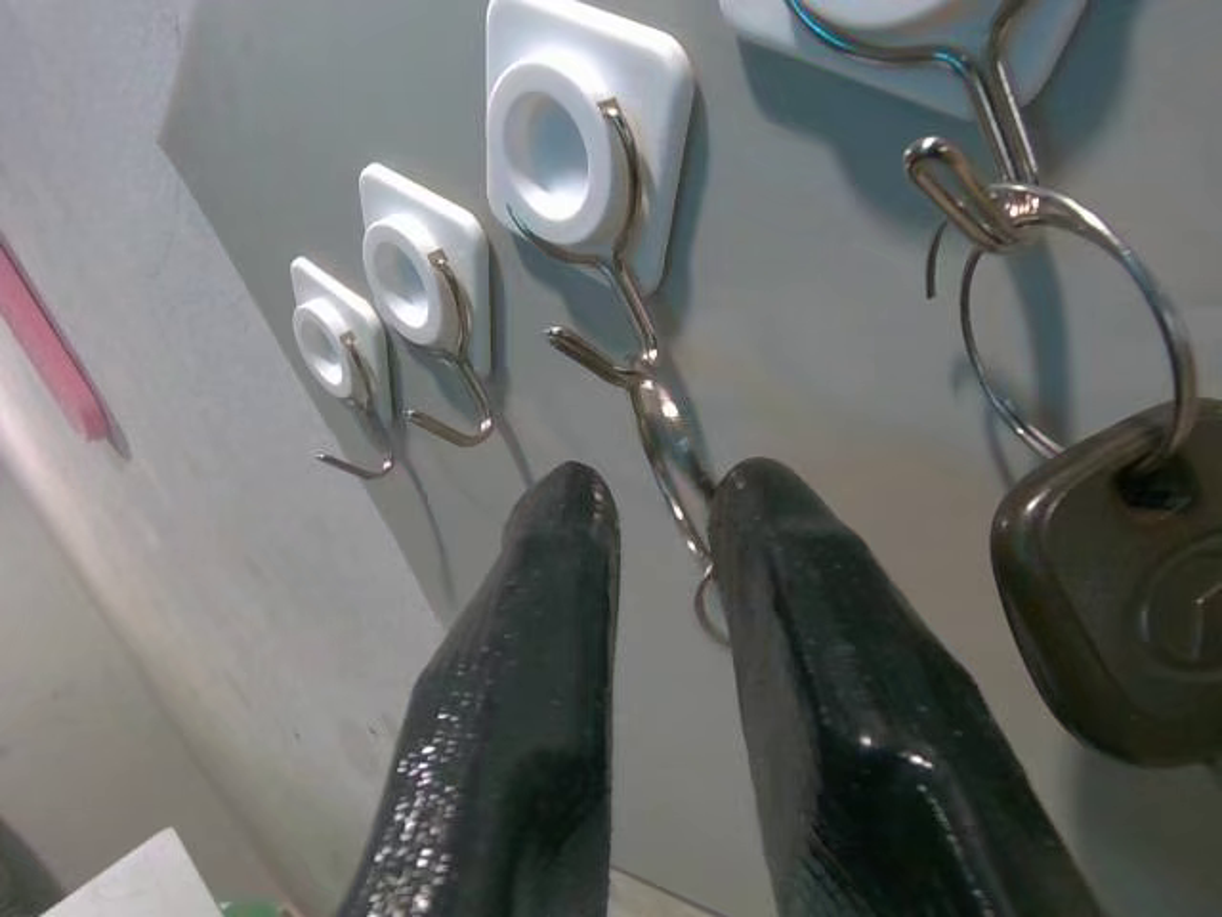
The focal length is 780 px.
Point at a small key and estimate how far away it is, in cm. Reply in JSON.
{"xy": [1104, 549], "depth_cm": 7.6}
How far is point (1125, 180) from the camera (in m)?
0.08
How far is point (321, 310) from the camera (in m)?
0.21
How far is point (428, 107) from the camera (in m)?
0.15
